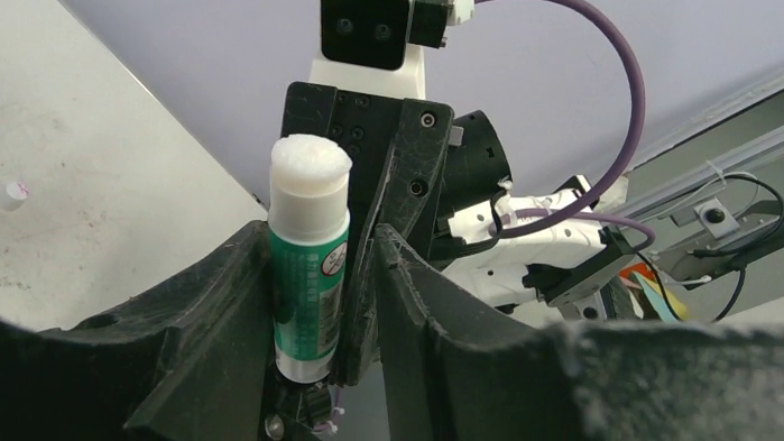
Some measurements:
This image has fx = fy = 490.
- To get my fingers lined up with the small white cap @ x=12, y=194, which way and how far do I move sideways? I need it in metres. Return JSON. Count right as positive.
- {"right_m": -0.297}
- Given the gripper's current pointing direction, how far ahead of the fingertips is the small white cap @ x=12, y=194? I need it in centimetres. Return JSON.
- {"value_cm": 18.3}
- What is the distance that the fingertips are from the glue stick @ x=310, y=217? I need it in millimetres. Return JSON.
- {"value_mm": 34}
